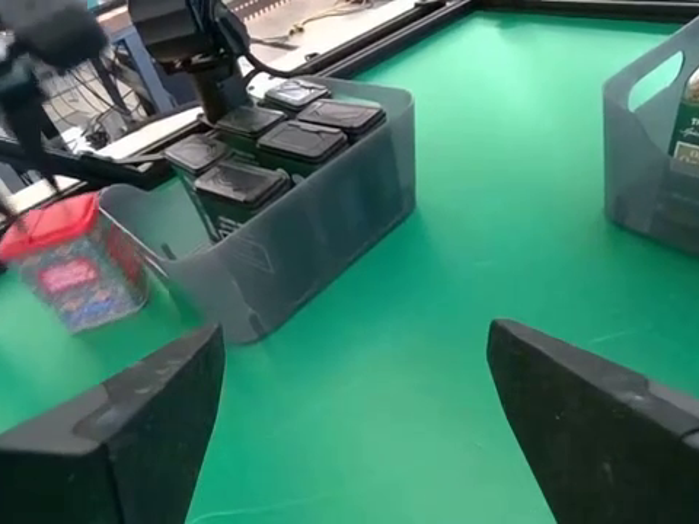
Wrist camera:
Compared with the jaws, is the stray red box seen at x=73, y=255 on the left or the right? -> It's left for the stray red box seen at x=73, y=255.
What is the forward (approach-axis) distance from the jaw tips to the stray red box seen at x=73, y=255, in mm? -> Looks like 195 millimeters.
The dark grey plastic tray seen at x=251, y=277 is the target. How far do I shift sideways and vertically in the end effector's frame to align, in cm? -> Aligning the claw with the dark grey plastic tray seen at x=251, y=277 in gripper coordinates takes 5.0 centimeters left and 4.5 centimeters down.
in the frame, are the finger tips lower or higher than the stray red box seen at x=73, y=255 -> In the frame, the finger tips appear lower than the stray red box seen at x=73, y=255.
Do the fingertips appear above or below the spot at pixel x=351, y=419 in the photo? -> The fingertips appear above the spot at pixel x=351, y=419 in the photo.
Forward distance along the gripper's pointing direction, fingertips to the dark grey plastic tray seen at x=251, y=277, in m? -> About 0.149 meters.
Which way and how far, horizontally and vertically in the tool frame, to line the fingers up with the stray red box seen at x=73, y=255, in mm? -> The sideways and vertical offset from the gripper's axis to the stray red box seen at x=73, y=255 is 175 millimeters left and 49 millimeters down.
